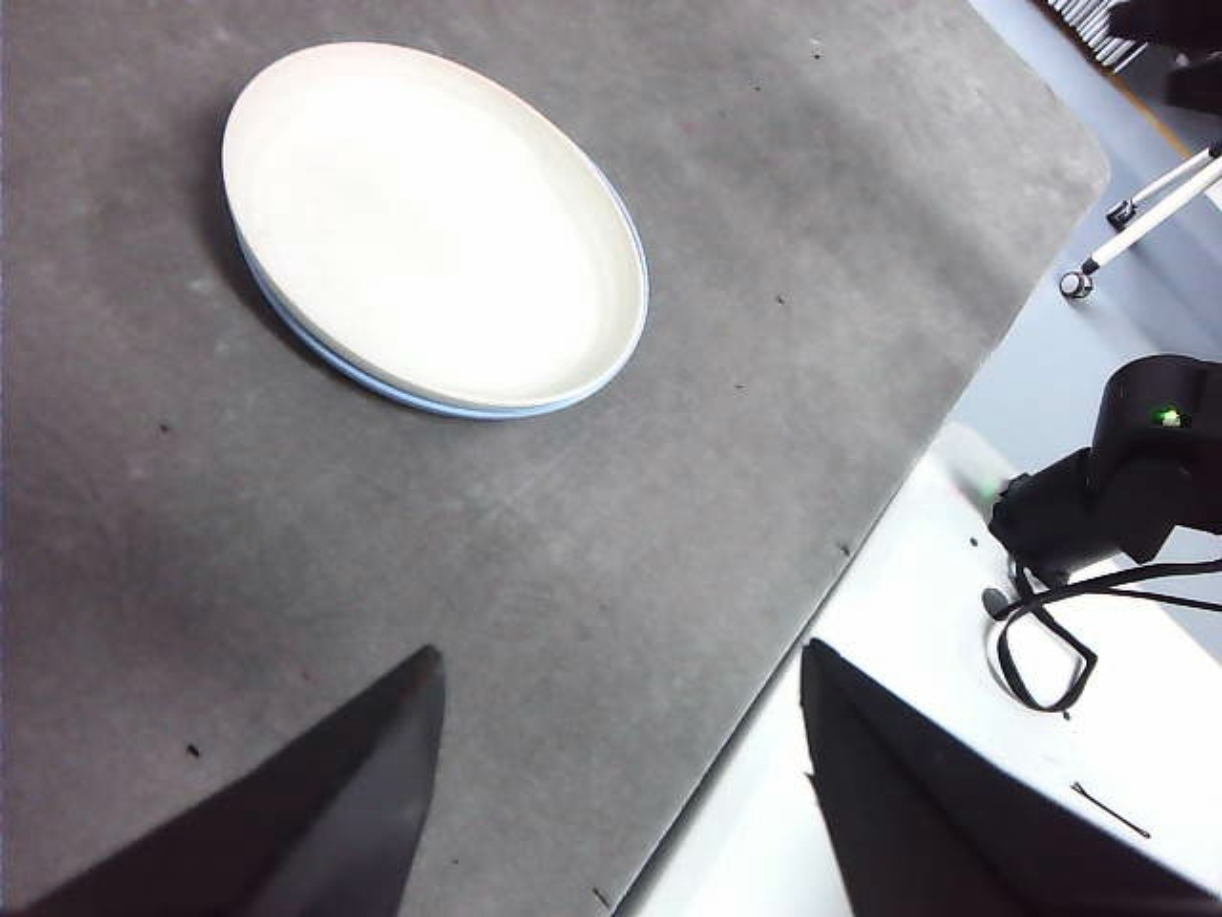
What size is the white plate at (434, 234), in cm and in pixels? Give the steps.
Real span ≈ 20.9 cm
Opposite edges: (252, 83), (607, 379)
Apparent span = √((607 - 252)² + (379 - 83)²) = 462 px
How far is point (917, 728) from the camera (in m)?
0.094
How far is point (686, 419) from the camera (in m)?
0.465
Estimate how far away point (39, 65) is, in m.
0.379
